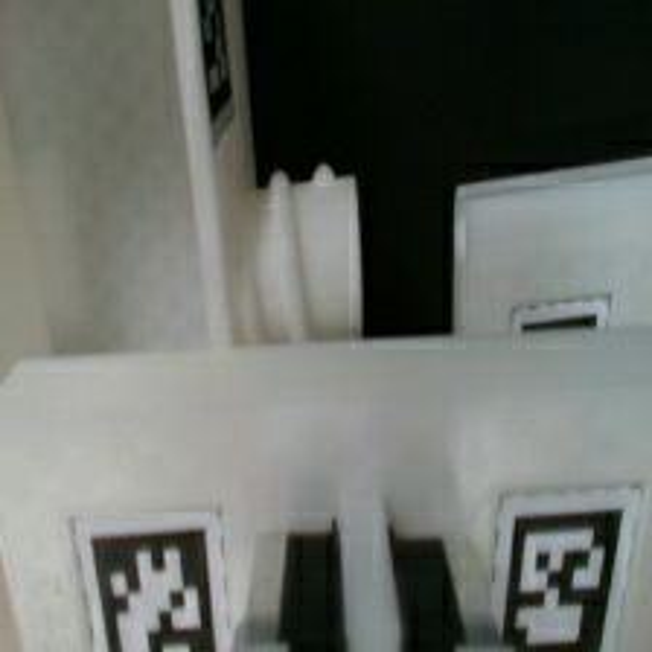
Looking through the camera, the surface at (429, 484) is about 7.4 cm away.
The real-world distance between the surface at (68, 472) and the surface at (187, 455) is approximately 1.8 cm.
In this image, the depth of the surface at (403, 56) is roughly 11.8 cm.
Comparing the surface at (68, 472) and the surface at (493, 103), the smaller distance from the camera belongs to the surface at (68, 472).
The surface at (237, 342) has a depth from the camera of 8.9 cm.
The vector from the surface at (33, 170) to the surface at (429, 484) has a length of 11.2 cm.
